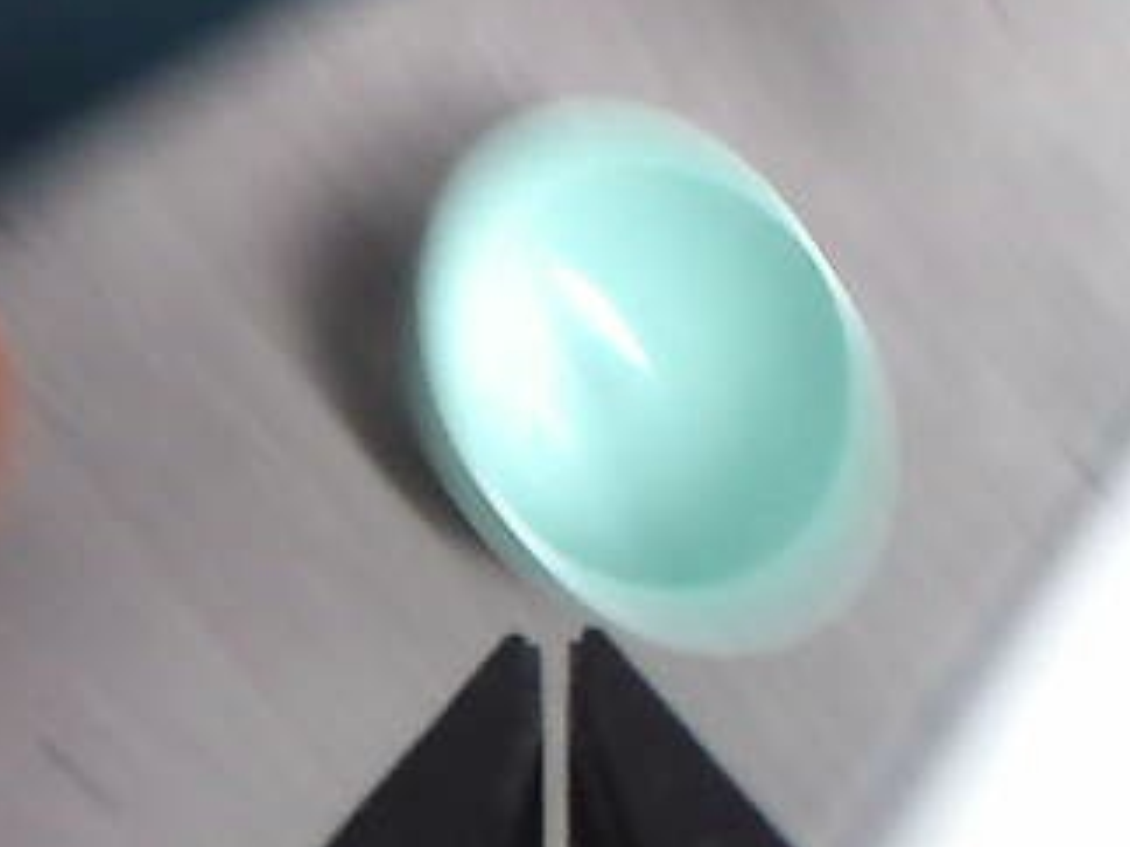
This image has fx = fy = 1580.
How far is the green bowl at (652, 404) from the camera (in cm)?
44.3
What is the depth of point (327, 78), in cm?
42.9
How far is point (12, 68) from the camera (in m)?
0.387
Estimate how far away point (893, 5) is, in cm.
53.4
